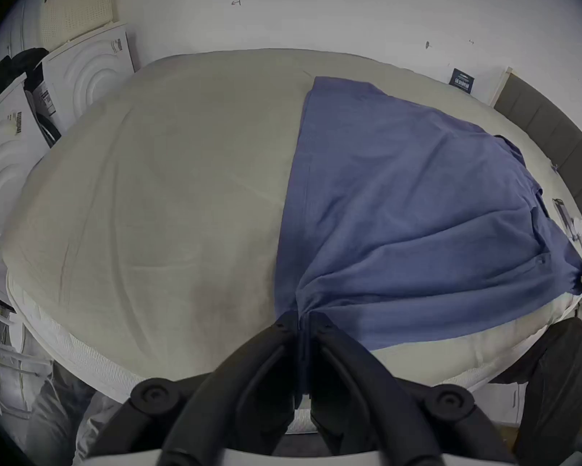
- In this image, which is closer: the spot at 211,64 or the spot at 279,391?
- the spot at 279,391
- Tell me the distance from the camera to the spot at 147,261. Roughly is fine.
- approx. 0.17m
- What distance separates the spot at 211,64 from the spot at 137,277? Roughly is fine.
- approx. 0.70m
- depth from camera for the spot at 137,277
Roughly is fine.
- approx. 0.16m
- What's the depth of the spot at 324,138 in this frame? Roughly is fine.
- approx. 0.24m
